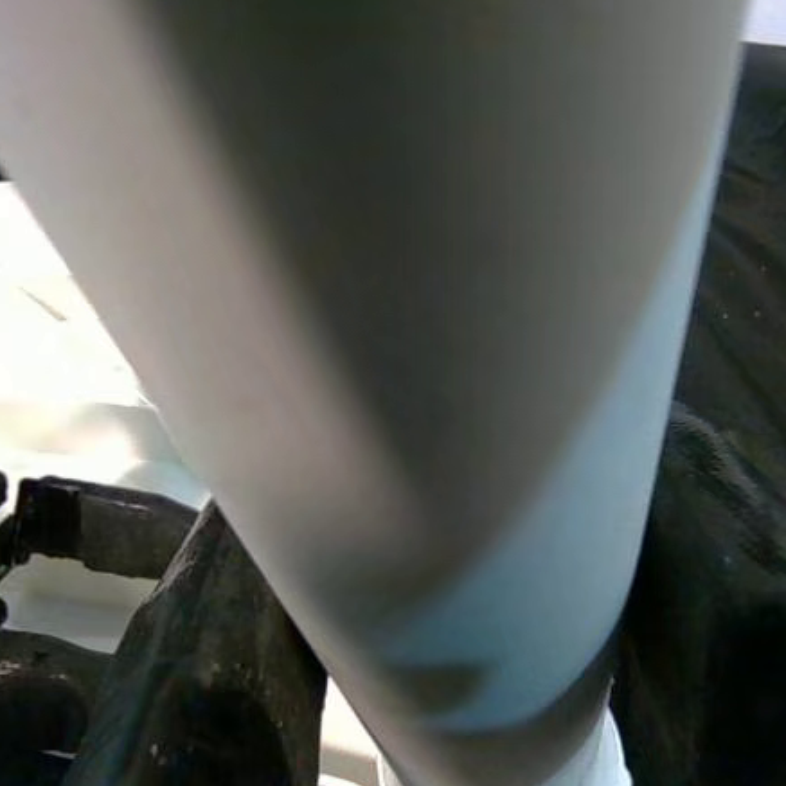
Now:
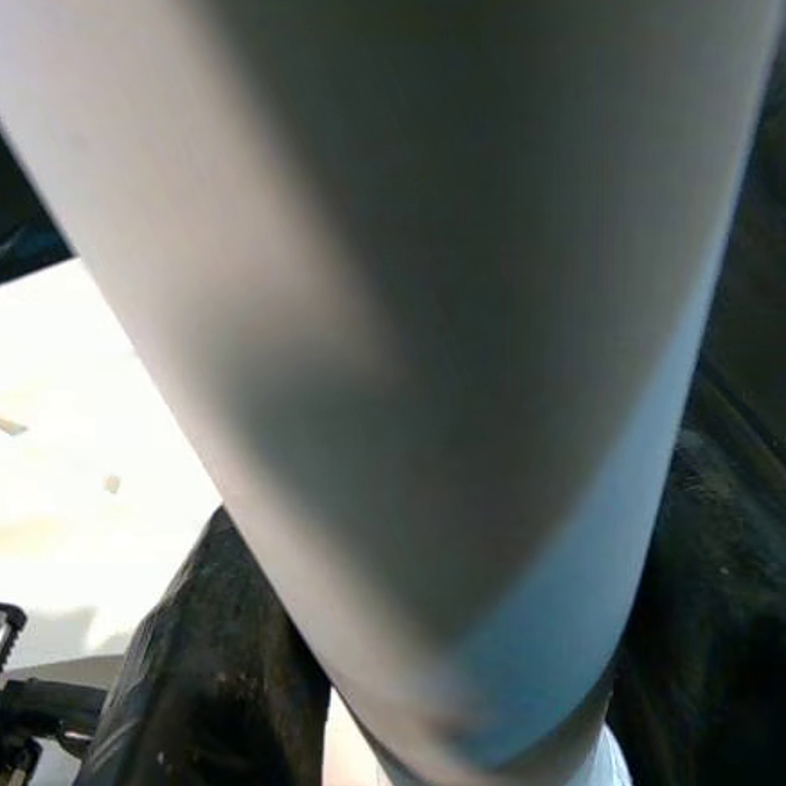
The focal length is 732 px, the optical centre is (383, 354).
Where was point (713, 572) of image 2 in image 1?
on the gripper
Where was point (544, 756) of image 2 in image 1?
on the gripper
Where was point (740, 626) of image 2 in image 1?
on the gripper
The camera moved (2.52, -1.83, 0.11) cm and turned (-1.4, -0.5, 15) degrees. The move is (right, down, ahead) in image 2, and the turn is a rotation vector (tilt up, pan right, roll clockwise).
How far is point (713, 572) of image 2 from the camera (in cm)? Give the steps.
Match in image 1: it moves with the camera, so can't triangulate
Depth ~ 6.0 cm
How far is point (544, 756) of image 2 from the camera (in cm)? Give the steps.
Match in image 1: it moves with the camera, so can't triangulate
Depth ~ 6.8 cm
